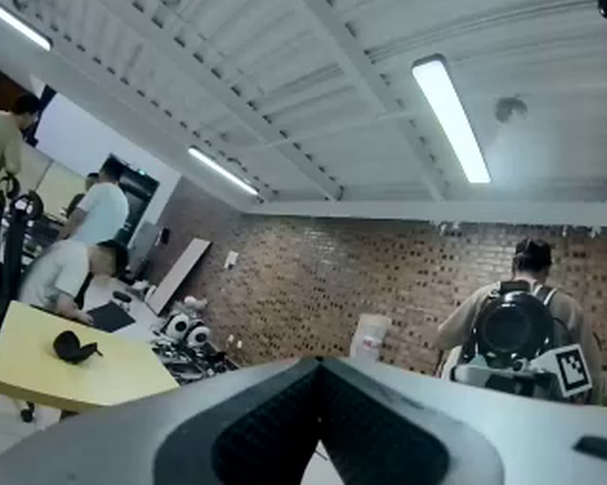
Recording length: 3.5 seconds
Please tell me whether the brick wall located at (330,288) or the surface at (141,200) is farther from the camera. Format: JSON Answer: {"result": "surface at (141,200)"}
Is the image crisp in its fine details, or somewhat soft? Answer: The image is somewhat soft, with fine details looking blurred.
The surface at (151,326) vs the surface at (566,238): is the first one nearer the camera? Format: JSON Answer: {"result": false}
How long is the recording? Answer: 3.5 seconds
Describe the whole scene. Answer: Several people are in a room with a patterned brick wall and a white ceiling fitted with long lights. On the left, people are gathered near a yellow table with a dark object on it, while on the right a person stands wearing equipment on their back. The dark jaws of a gripper fill the bottom of the view.
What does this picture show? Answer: It shows a gripper's view of a workroom where several people are busy around tables and equipment.
